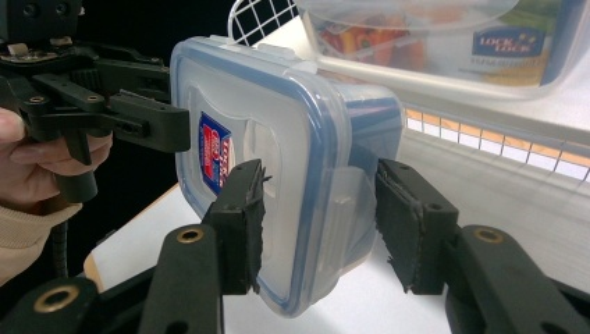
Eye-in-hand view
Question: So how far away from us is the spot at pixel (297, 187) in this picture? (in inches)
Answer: That's 4 inches.

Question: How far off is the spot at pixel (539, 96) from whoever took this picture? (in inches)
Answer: It's roughly 6 inches from the lens.

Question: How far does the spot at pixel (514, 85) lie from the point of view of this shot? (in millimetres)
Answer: Estimated at 158 millimetres.

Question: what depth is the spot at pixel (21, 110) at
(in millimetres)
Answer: The camera is 150 millimetres from the spot at pixel (21, 110).

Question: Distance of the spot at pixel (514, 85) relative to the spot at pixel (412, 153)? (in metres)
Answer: Close to 0.25 metres.

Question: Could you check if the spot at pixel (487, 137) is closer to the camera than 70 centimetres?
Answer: Yes

